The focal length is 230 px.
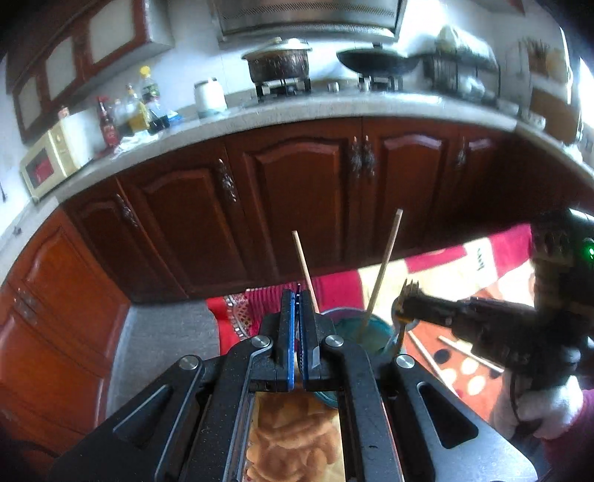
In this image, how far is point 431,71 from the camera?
2.737ft

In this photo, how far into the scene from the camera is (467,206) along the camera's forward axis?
0.818 metres

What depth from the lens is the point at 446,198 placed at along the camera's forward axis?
78.3cm

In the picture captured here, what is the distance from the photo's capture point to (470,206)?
2.683 feet

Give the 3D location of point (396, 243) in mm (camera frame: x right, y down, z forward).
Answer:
(444, 2, 922)

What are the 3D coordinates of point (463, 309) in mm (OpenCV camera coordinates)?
(117, 46, 121)

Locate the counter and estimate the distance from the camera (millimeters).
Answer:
[334, 108], 530 millimeters

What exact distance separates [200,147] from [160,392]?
2.148 feet

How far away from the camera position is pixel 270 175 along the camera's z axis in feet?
2.195

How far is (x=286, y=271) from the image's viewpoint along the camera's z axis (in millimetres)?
960

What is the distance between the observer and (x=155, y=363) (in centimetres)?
81.9

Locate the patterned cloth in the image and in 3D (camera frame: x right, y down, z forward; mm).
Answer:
(456, 267), at (334, 50, 380)

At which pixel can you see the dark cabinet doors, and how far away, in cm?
[297, 207], 75.6 cm

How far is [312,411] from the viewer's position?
0.274 metres

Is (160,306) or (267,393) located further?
(160,306)

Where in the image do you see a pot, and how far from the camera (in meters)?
[278,61], 0.566 meters

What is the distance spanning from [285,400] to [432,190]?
84.9cm

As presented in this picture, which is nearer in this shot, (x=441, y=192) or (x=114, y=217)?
(x=114, y=217)

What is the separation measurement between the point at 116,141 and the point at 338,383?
1125mm

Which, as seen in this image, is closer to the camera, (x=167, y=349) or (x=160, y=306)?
(x=167, y=349)

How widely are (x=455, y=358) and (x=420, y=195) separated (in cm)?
64.8

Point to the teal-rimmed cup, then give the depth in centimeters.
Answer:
(371, 327), 25.6 centimeters
